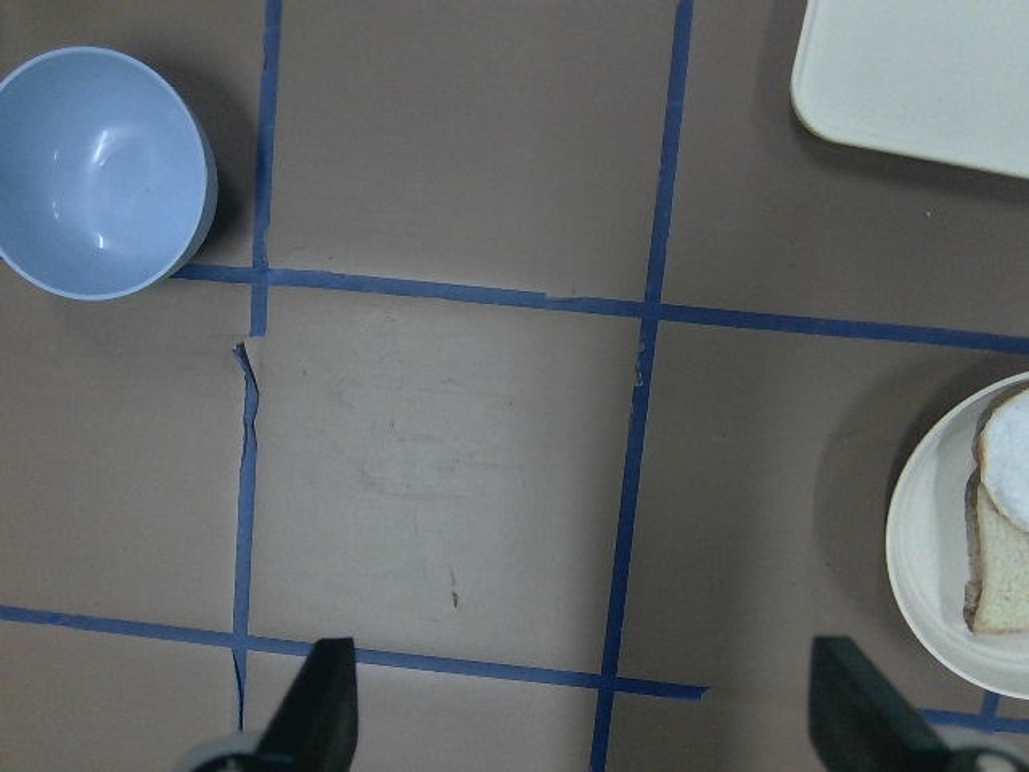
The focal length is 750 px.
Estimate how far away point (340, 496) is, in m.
0.476
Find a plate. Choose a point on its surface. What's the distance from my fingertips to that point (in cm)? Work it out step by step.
Where the fingertips would meet: at (576, 656), depth ≈ 16.0 cm
Plate: at (926, 542), depth ≈ 45.1 cm
Ahead = object depth − fingertip depth = 45.1 − 16.0 = 29.1 cm
Right of the fingertips ≈ 23.5 cm
Down from the fingertips ≈ 3.6 cm
Total distance = √(ahead² + right² + down²) = √(29.1² + 23.5² + 3.6²) = 37.6 cm
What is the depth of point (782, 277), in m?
0.447
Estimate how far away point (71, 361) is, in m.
0.474
